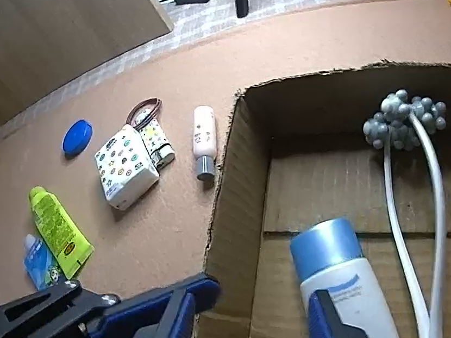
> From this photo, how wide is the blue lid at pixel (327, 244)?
2.6 cm.
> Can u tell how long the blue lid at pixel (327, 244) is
4.1 cm.
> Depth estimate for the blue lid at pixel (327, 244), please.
19.2 cm.
